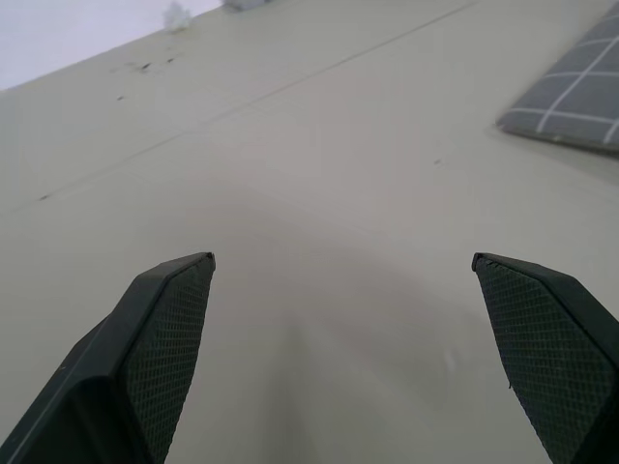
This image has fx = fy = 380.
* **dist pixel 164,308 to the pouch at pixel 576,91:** 10.2 in
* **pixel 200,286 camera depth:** 3.7 in
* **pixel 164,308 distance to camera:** 2.7 in
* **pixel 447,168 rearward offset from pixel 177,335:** 5.3 in
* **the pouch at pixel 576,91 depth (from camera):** 8.7 in
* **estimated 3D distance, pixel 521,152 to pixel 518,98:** 2.1 in
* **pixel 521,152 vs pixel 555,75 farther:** pixel 555,75
